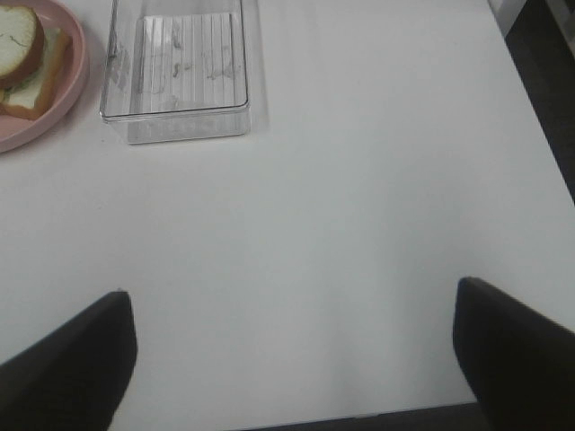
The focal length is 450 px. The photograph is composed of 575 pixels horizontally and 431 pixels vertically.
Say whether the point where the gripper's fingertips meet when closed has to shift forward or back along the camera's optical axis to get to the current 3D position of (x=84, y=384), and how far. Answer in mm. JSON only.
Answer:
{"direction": "back", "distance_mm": 28}

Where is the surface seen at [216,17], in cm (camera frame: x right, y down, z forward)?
(-8.1, -20.9, 51.9)

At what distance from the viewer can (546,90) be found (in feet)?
4.564

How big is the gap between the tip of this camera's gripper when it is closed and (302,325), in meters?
0.248

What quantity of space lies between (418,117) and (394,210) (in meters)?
0.109

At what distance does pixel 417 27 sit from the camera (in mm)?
505

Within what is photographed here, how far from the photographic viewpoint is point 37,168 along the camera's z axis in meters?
0.431

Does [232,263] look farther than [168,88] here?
No

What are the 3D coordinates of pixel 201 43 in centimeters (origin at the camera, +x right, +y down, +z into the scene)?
(-9.5, -17.4, 50.1)

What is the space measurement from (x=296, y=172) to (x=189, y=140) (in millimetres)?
112

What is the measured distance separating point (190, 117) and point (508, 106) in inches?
12.37

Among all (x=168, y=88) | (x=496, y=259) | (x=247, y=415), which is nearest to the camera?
(x=247, y=415)

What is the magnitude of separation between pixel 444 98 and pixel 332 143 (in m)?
0.127

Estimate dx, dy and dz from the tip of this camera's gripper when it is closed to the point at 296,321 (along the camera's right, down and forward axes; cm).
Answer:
(0.7, 6.6, 23.9)

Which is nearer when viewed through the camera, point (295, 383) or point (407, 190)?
point (295, 383)

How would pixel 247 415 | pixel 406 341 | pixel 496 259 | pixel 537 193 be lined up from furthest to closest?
pixel 537 193 > pixel 496 259 > pixel 406 341 > pixel 247 415

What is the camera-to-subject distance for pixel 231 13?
1.709 feet

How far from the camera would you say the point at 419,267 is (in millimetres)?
379

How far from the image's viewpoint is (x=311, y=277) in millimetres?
377

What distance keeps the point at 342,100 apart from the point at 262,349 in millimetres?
258

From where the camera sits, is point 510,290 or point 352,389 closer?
point 352,389

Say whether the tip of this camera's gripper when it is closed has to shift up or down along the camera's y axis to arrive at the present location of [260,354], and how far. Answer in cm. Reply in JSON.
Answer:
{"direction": "down", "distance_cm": 8.8}

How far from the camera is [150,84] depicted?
0.475 m

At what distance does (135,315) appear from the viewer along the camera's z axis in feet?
1.195

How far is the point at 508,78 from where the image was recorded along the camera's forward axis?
0.470 meters

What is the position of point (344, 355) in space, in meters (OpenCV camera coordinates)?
(0.044, 0.119, 0.347)

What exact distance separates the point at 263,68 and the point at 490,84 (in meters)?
0.237
